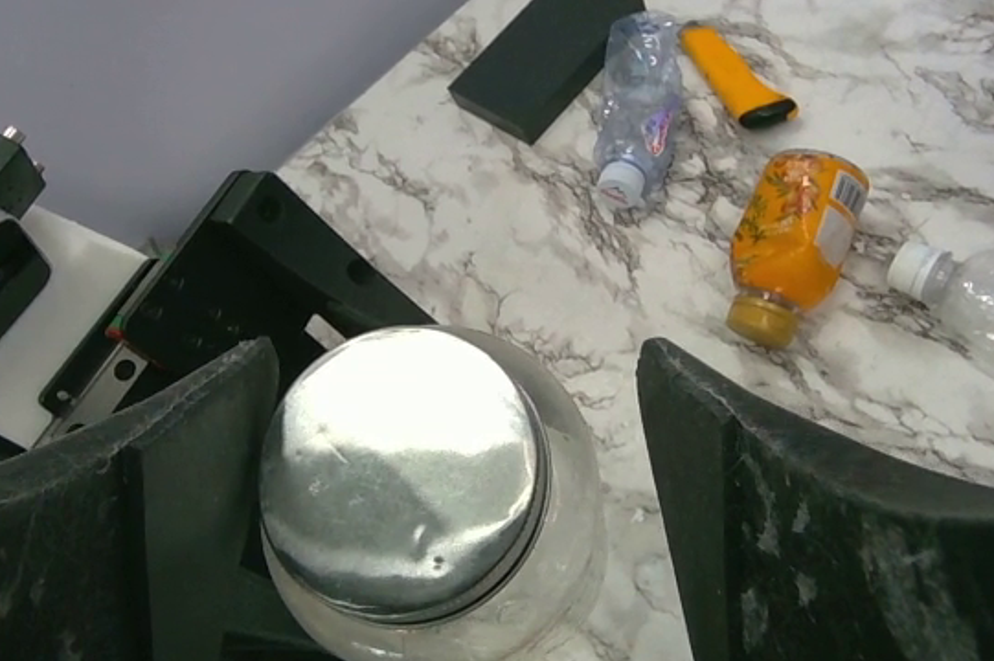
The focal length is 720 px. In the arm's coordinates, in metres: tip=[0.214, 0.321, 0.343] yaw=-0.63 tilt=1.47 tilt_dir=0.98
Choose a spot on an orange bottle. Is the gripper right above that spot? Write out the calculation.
Orange bottle: pixel (792, 239)
Going straight down, the gripper lands at: (681, 600)
Error right in the image ≈ 0.103 m
Error up in the image ≈ 0.179 m
Image right, in the arm's axes = (cos(yaw), sin(yaw)) = (cos(-0.63), sin(-0.63)) = (0.808, -0.589)
Image up, in the arm's axes = (-sin(yaw), cos(yaw)) = (0.589, 0.808)
Move = error right × image right + error up × image up = 0.103 × (0.808, -0.589) + 0.179 × (0.589, 0.808) = (0.189, 0.084) m
Target = tip + move = (0.214, 0.321) + (0.189, 0.084) = (0.403, 0.405) m
Length of the move = √(0.189² + 0.084²) = 0.207 m
Lined up (within 0.02 m)? 0.207 ≥ 0.02, so no
